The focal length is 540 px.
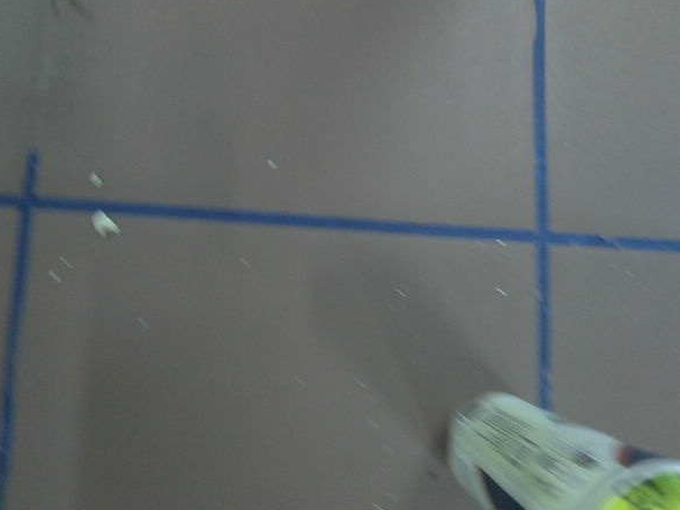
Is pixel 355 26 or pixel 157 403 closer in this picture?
pixel 157 403

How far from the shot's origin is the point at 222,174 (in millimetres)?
421

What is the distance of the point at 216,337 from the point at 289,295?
6.3 centimetres

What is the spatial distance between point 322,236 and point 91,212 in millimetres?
179

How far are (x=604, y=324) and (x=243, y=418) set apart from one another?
28.6 centimetres

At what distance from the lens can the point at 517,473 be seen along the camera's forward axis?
0.875 ft

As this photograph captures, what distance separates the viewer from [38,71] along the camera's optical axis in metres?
0.42

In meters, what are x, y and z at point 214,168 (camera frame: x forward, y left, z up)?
(0.421, 0.099, 0.068)

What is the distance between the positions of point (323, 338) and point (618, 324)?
22.9 cm

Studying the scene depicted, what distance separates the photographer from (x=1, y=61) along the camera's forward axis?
1.393 feet

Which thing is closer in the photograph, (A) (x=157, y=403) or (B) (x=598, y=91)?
(A) (x=157, y=403)

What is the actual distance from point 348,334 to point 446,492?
13.7cm

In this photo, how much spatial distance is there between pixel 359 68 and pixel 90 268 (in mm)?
263

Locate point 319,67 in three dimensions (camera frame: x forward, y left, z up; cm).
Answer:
(43.3, 1.6, 15.1)

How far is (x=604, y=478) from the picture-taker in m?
0.21

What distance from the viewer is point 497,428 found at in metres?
0.32

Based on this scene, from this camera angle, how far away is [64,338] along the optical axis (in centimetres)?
40.4

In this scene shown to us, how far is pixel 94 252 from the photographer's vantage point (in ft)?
1.35

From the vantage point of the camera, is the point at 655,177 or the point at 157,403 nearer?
the point at 157,403

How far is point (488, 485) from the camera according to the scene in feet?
0.98

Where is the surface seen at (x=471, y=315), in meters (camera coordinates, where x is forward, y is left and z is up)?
(0.416, -0.101, -0.046)
